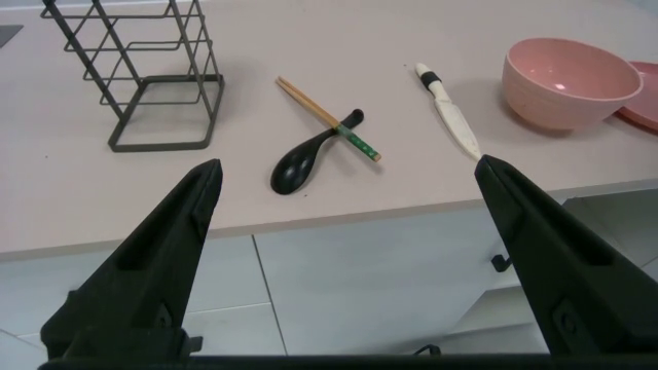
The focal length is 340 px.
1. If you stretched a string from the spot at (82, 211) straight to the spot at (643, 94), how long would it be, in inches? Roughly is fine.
30
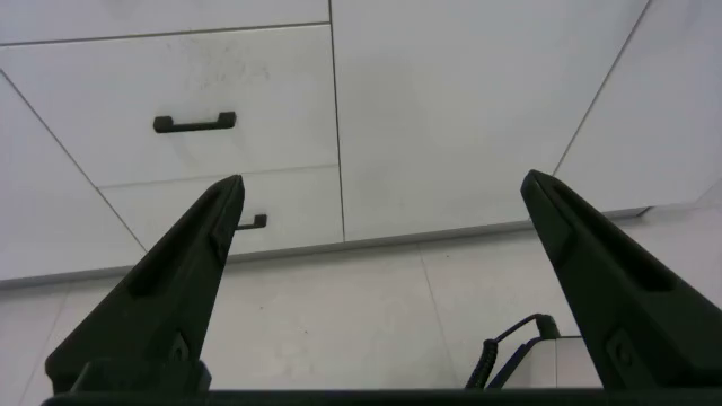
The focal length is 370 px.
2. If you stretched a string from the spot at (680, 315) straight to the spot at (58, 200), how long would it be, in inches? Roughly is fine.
29
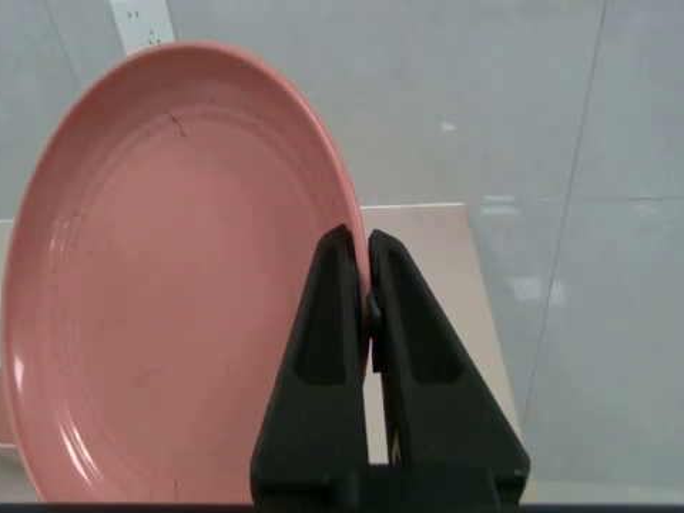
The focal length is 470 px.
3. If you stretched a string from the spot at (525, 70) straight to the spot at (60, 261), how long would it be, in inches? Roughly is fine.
25
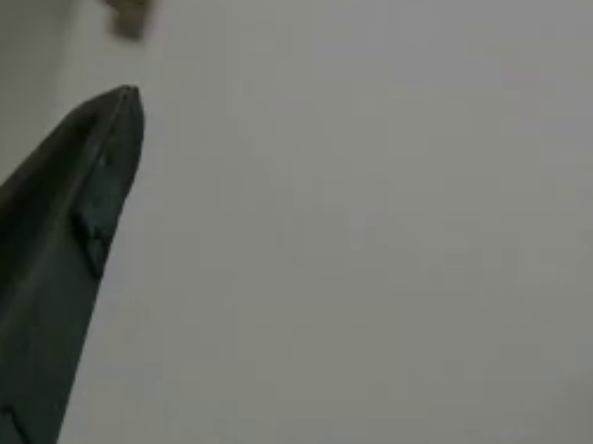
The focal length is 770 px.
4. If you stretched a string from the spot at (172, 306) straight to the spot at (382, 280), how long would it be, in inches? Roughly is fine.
5
